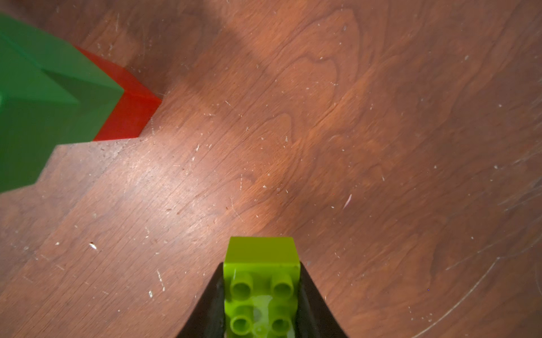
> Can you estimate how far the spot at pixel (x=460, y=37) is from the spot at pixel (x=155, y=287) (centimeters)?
Around 28.2 centimetres.
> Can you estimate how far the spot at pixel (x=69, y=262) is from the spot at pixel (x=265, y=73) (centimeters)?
Around 20.3 centimetres.
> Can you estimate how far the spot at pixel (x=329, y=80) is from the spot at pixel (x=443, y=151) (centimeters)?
Around 10.1 centimetres.
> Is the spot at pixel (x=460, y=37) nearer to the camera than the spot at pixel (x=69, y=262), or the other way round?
The spot at pixel (x=460, y=37).
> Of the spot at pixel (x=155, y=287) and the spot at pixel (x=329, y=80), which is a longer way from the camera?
The spot at pixel (x=155, y=287).
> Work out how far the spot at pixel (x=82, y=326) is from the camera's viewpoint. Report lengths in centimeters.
Around 16.0 centimetres.
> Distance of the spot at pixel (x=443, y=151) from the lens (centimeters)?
Around 14.2 centimetres.
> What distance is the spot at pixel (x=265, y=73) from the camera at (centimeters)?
Around 12.8 centimetres.
